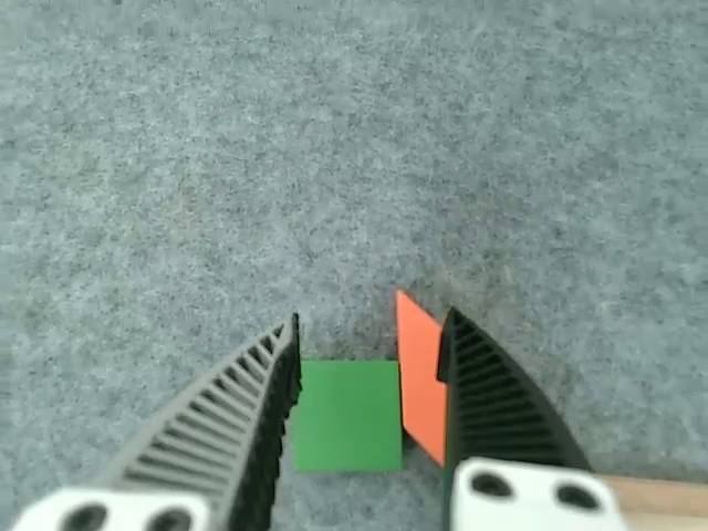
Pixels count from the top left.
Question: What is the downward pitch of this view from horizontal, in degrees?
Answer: 72

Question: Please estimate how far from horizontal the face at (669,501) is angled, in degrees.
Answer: 1

